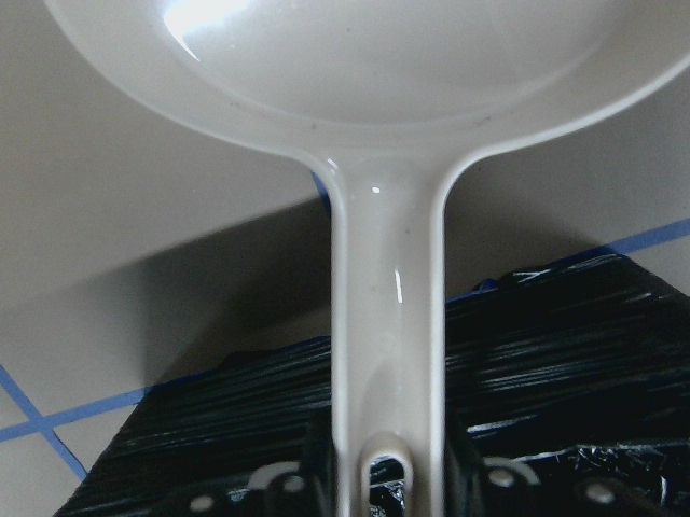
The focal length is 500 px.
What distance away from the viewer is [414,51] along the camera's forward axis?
18.8 cm

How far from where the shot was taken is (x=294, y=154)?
15.3cm

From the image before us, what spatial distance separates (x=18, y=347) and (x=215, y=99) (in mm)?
213

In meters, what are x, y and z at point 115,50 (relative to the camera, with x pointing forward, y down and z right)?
(0.176, -0.074, -0.081)

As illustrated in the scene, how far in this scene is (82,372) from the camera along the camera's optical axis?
0.31 meters

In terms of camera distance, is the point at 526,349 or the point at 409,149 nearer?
the point at 409,149

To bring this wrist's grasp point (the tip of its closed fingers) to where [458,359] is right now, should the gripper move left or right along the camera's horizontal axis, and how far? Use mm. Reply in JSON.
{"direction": "right", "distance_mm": 39}

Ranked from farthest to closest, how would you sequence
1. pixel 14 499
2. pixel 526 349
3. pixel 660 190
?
pixel 14 499
pixel 660 190
pixel 526 349

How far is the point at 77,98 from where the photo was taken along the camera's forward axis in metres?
0.24

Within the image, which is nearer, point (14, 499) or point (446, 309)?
point (446, 309)

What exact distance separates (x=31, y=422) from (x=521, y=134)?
1.129 feet

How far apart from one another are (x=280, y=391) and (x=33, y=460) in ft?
0.69

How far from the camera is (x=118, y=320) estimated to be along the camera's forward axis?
0.29 m

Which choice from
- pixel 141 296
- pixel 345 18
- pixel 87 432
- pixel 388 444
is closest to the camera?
pixel 388 444

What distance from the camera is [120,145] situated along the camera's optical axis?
0.812 feet

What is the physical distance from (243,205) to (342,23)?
0.11 meters

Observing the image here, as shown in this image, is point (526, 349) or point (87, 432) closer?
point (526, 349)

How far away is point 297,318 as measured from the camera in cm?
28.9

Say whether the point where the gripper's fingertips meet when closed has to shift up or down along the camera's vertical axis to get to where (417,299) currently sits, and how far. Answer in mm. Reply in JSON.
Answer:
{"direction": "up", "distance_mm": 47}

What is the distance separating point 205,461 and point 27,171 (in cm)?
17.1

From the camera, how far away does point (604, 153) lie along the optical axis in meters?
0.25

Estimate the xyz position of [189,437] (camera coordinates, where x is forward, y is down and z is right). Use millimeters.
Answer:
(249, 89, -78)

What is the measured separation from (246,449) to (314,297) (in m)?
0.09

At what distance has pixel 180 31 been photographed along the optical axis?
0.19m

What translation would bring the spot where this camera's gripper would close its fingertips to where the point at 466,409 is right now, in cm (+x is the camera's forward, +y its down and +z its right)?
(4.1, 0.3, 3.6)

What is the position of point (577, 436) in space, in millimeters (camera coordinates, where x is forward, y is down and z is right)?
(176, 63, 82)

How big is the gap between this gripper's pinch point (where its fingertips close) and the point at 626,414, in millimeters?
88
